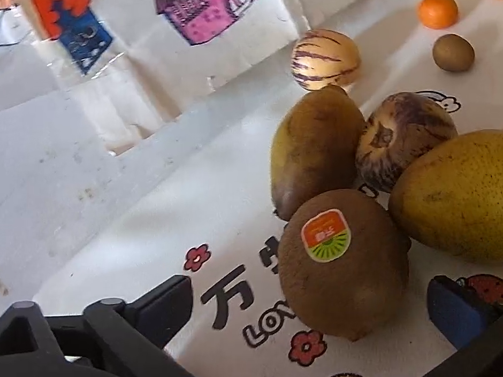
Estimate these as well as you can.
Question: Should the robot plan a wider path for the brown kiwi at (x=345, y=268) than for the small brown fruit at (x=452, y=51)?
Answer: yes

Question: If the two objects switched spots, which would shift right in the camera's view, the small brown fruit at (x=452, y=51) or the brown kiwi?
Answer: the brown kiwi

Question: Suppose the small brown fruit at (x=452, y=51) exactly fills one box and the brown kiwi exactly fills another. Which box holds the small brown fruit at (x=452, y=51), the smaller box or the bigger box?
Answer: the smaller box

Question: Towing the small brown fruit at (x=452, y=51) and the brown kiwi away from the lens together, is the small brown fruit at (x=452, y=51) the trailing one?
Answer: no

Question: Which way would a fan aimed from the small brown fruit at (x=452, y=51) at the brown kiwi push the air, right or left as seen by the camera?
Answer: left

